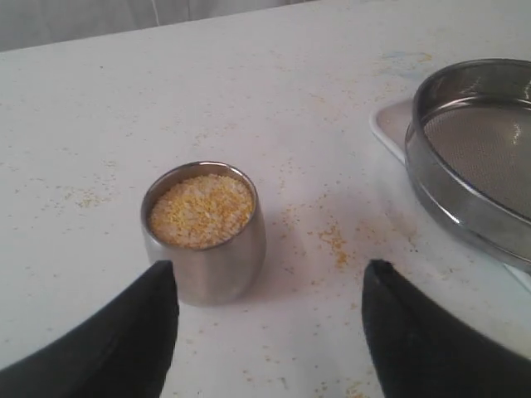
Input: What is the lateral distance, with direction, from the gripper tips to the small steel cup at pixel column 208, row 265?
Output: The side offset from the fingertips to the small steel cup at pixel column 208, row 265 works out to 32 mm left.
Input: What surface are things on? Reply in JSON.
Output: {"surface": "white tabletop"}
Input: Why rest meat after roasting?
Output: To help it keep its juices
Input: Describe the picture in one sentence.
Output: A metal cup filled with small yellowish grains stands on a white surface with some grains scattered around it, beside a round metal container at the right and with two dark, blurry gripper fingers in the foreground.
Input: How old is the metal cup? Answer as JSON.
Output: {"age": null, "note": "can't tell from the photo"}
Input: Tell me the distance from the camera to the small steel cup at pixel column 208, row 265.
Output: The small steel cup at pixel column 208, row 265 has a depth from the camera of 225 mm.
